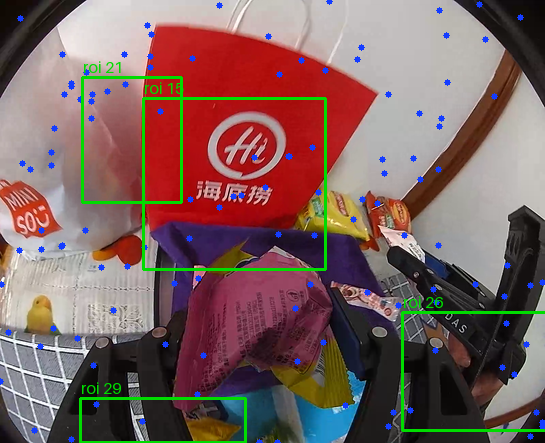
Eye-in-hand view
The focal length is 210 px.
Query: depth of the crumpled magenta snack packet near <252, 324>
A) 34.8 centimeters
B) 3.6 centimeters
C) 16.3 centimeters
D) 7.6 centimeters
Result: D) 7.6 centimeters
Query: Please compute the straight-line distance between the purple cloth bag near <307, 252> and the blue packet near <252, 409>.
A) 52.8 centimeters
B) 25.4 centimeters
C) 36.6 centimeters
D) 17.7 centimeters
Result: B) 25.4 centimeters
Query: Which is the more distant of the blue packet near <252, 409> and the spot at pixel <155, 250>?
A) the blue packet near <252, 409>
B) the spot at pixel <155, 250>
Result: B) the spot at pixel <155, 250>
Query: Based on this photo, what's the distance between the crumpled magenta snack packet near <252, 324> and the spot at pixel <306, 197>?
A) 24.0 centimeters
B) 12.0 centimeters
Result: A) 24.0 centimeters
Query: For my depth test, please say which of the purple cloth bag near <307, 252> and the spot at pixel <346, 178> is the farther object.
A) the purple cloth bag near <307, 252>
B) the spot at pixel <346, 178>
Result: B) the spot at pixel <346, 178>
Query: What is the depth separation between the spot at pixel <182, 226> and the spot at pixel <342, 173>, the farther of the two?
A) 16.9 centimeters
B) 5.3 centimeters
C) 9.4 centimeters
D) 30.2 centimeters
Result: A) 16.9 centimeters
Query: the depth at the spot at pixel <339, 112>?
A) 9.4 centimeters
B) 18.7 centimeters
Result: B) 18.7 centimeters
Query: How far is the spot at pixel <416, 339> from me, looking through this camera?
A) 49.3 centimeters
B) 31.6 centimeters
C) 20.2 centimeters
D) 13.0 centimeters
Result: B) 31.6 centimeters
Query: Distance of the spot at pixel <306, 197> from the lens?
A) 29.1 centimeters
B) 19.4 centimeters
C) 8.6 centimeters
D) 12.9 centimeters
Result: A) 29.1 centimeters
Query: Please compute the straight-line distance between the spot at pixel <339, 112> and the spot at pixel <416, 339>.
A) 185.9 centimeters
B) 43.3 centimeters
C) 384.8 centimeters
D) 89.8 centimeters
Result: B) 43.3 centimeters
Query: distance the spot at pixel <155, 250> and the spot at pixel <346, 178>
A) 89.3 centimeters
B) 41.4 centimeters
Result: B) 41.4 centimeters
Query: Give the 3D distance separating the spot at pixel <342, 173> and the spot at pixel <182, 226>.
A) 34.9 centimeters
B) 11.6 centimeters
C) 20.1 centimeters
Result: A) 34.9 centimeters
